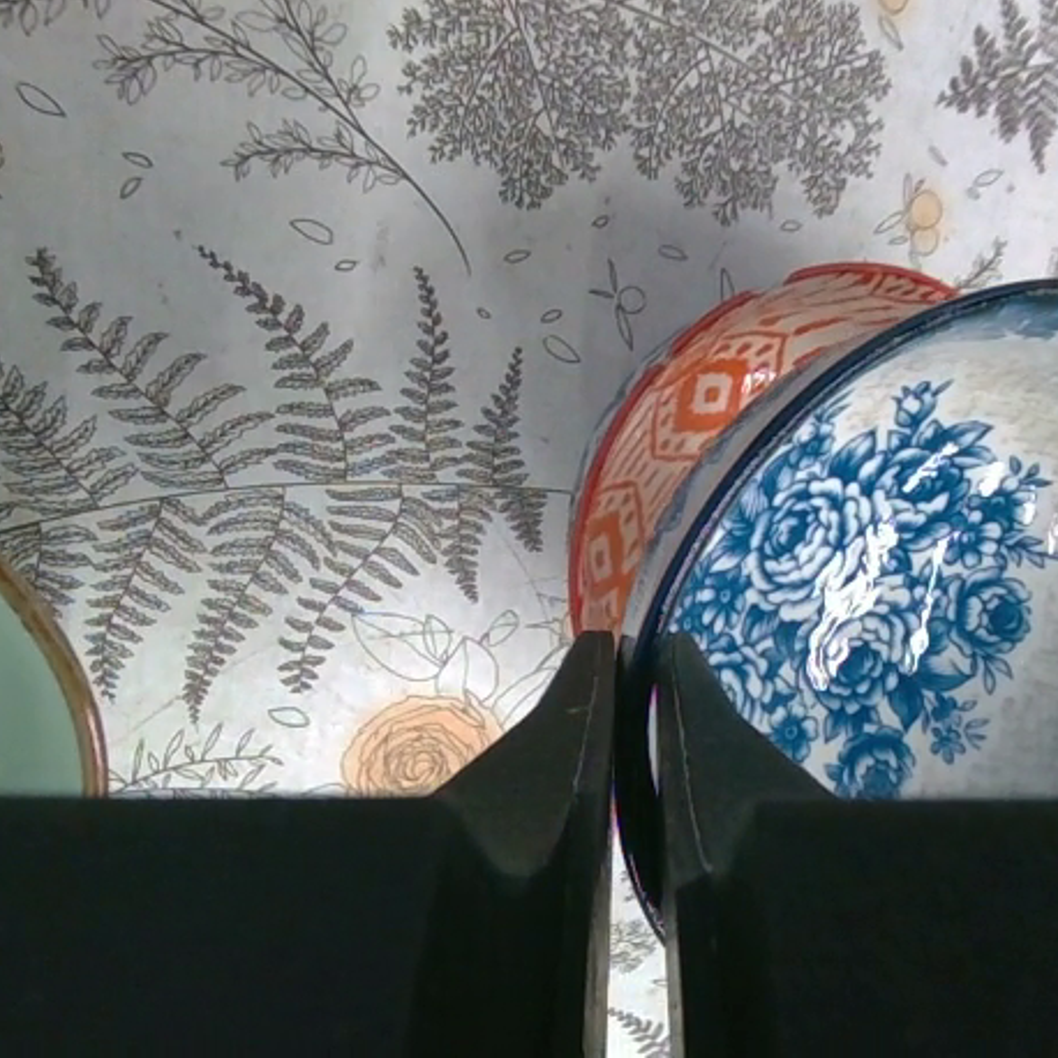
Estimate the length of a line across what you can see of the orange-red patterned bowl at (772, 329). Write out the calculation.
Real size ≈ 8.5 cm
Opposite edges: (571, 560), (865, 263)
Apparent size = √((865 - 571)² + (560 - 263)²) = 418 px
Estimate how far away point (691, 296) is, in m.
0.242
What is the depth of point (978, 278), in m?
0.275
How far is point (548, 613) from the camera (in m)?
0.249
